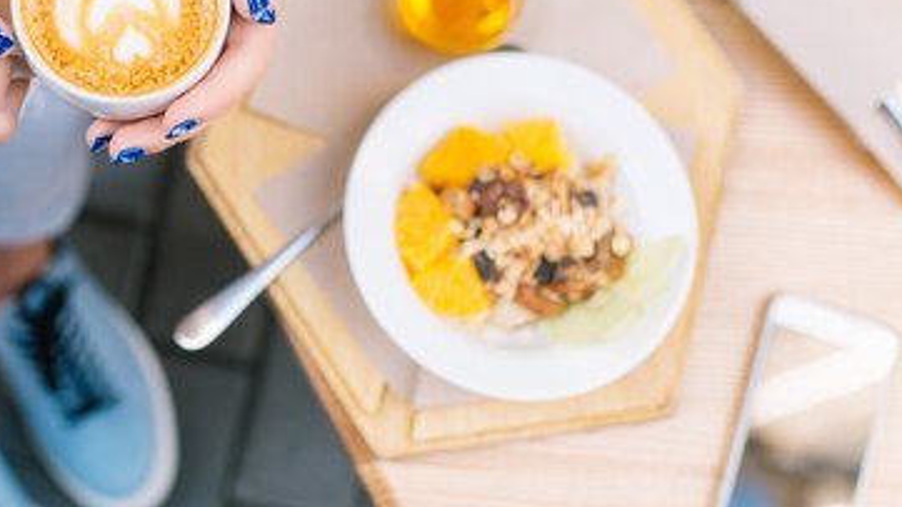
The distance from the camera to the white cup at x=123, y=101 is 34.7 in.
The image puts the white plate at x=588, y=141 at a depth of 38.5 in.
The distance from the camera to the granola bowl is 37.1 in.
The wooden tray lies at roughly 38.9 in from the camera.
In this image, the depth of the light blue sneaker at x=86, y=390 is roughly 55.8 in.
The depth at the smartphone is 37.8 in.
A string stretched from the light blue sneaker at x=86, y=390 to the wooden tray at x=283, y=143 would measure 18.8 in.
